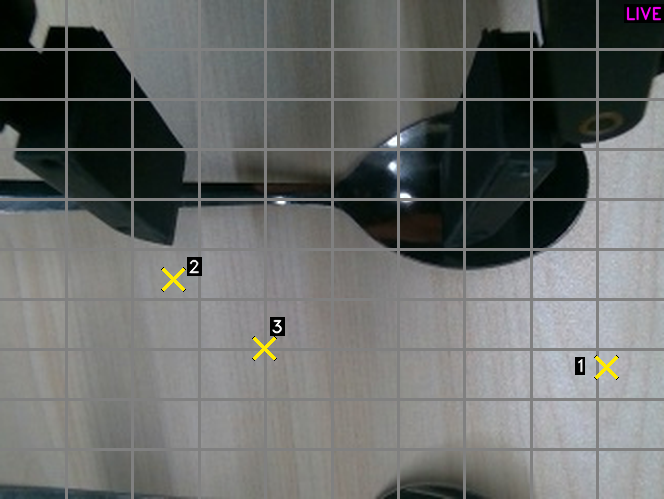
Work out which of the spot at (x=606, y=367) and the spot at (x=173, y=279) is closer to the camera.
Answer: The spot at (x=606, y=367).
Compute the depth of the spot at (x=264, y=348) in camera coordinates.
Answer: 0.12 m from the camera.
